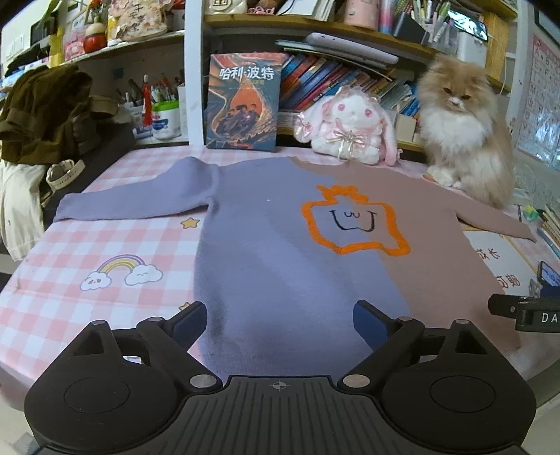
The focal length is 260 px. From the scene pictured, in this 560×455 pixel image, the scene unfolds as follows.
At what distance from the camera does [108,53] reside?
53.0 cm

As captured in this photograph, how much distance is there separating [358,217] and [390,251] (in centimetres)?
7.5

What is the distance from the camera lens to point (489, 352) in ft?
0.20

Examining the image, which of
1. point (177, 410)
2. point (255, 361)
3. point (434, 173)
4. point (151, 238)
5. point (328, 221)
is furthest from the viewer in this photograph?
point (434, 173)

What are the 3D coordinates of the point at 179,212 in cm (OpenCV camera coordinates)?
(-14.6, -4.2, 35.6)

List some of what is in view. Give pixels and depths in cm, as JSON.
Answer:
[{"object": "fluffy cat", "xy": [466, 137], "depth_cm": 41.0}, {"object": "book", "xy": [243, 102], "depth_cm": 51.8}, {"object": "plush bunny", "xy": [350, 126], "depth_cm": 52.1}, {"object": "purple sleeve", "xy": [137, 203], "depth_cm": 36.0}, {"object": "sweater", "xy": [280, 252], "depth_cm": 28.8}]

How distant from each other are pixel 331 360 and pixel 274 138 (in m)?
0.48

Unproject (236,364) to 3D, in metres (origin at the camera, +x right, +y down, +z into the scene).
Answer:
(-0.035, 0.095, 0.185)

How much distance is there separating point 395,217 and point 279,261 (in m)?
0.20

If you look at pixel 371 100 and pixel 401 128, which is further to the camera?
pixel 401 128

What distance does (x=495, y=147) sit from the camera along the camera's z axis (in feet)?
1.33

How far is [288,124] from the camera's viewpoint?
1.973 feet

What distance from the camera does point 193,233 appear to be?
32.1 cm

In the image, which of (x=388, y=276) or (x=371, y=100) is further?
(x=371, y=100)

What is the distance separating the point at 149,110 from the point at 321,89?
450mm

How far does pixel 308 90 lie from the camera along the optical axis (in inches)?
23.69

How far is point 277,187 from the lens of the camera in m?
0.41

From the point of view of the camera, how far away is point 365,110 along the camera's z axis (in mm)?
498
